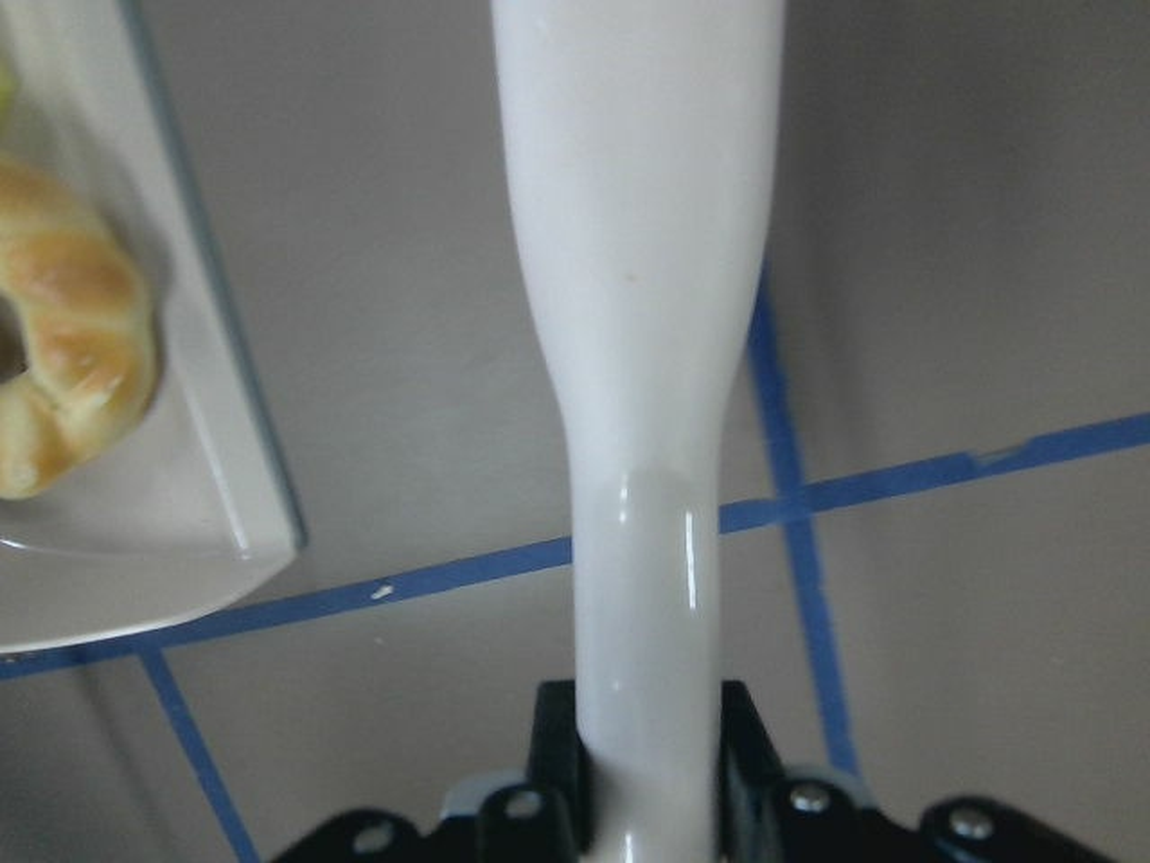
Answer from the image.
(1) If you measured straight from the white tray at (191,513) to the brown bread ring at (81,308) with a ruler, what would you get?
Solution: roughly 78 mm
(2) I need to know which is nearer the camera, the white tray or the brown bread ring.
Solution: the brown bread ring
